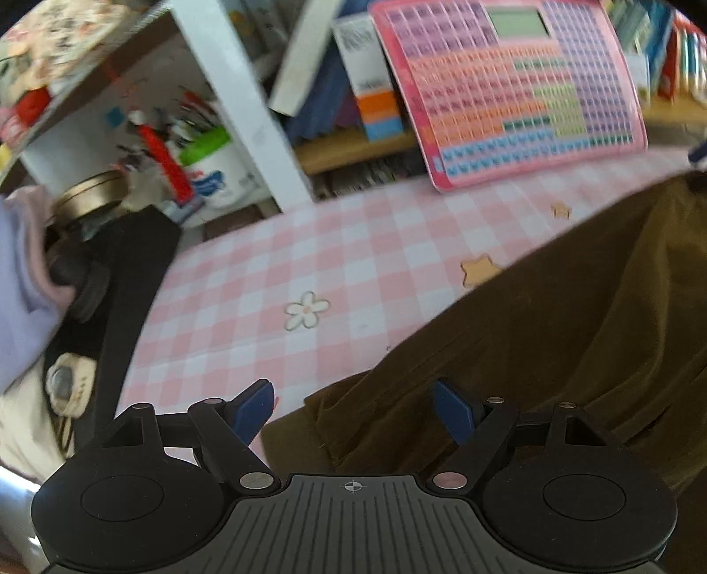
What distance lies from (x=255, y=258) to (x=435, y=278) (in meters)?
0.19

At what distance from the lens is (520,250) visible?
236 mm

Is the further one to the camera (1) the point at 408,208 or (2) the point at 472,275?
(1) the point at 408,208

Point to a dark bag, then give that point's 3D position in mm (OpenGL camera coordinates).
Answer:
[128,283], at (-265, 25, -322)

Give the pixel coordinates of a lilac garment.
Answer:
(18, 283)

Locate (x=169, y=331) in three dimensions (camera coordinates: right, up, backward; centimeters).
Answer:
(-19.4, -2.8, -30.6)

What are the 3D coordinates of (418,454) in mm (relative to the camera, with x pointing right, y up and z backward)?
(31, -73, -149)

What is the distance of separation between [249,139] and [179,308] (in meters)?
0.19

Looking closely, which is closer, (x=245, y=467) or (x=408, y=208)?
(x=245, y=467)

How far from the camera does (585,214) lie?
23.6cm

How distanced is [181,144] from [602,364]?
58.5 cm

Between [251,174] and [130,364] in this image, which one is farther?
[251,174]

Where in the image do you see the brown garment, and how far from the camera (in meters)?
[553, 336], 0.167 meters

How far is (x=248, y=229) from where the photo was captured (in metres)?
0.37

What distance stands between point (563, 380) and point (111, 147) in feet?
2.68

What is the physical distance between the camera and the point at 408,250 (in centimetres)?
27.1

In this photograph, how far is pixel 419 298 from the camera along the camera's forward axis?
0.24m

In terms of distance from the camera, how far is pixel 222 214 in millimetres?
437

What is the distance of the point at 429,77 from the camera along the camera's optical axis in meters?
0.25

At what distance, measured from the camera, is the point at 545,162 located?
0.917ft
